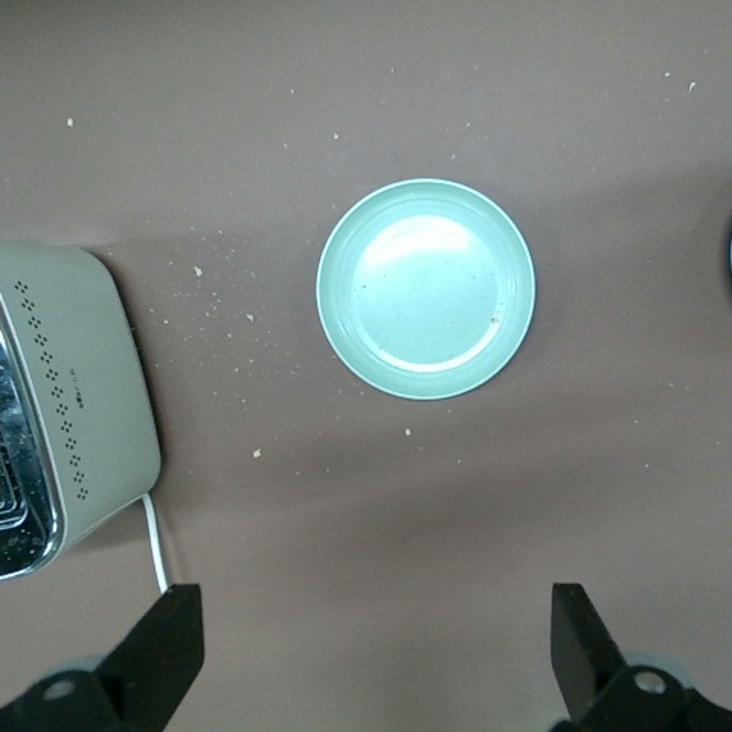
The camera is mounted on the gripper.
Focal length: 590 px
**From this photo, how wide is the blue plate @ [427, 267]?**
roughly 7.8 inches

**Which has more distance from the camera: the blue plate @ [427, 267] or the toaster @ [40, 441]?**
the blue plate

